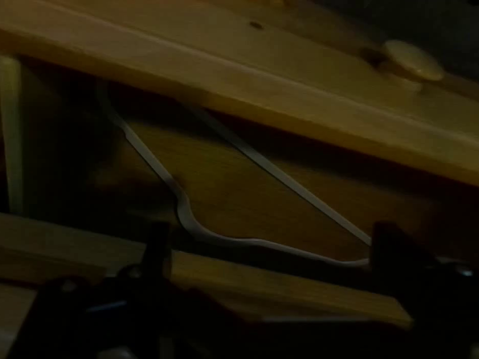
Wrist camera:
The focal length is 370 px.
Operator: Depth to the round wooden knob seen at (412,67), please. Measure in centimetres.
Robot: 24.2
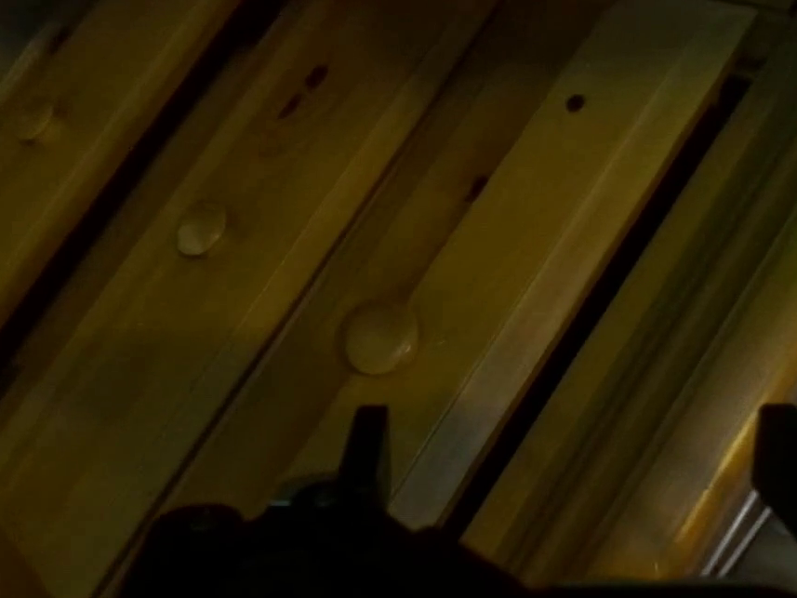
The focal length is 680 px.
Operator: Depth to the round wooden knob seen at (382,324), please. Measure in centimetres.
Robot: 37.6
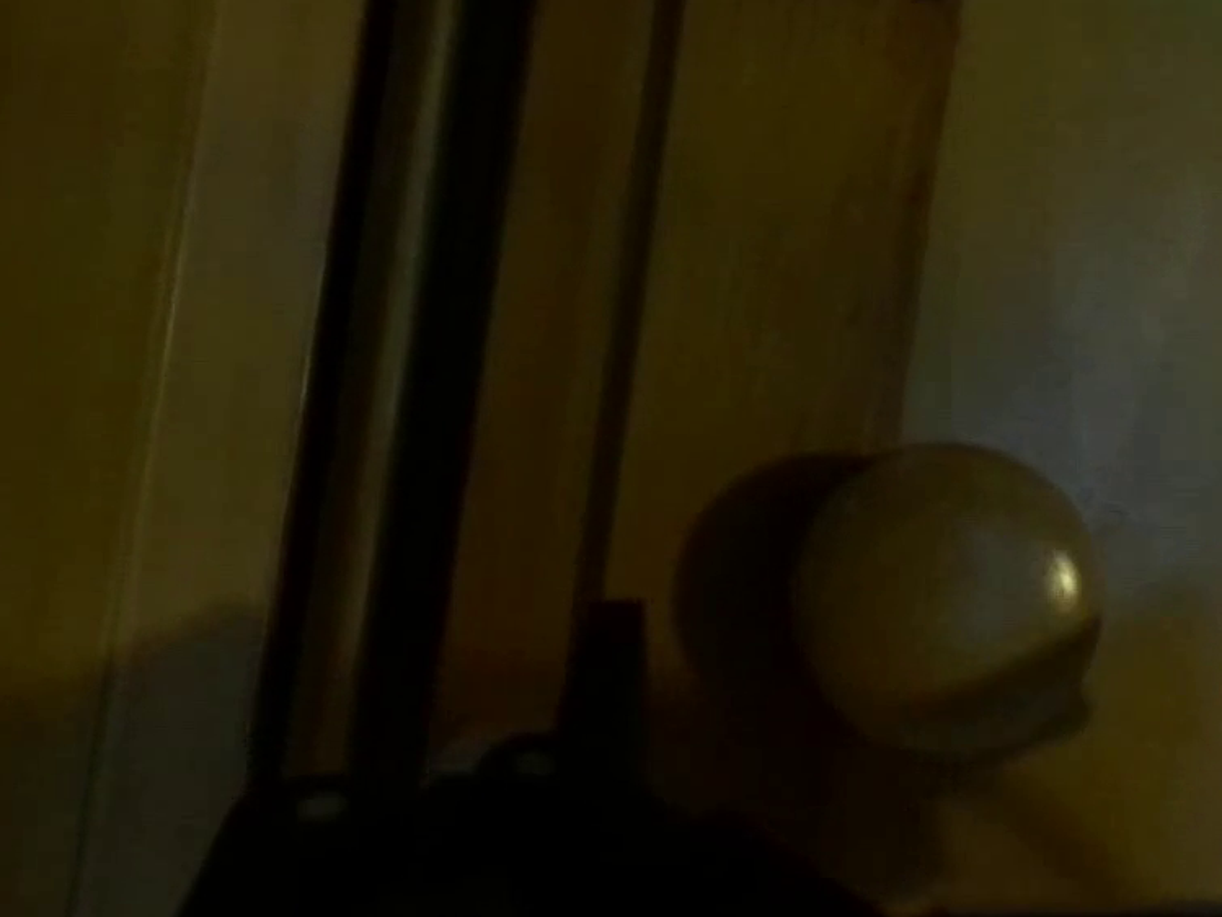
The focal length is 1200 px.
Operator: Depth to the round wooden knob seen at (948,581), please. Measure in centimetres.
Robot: 16.9
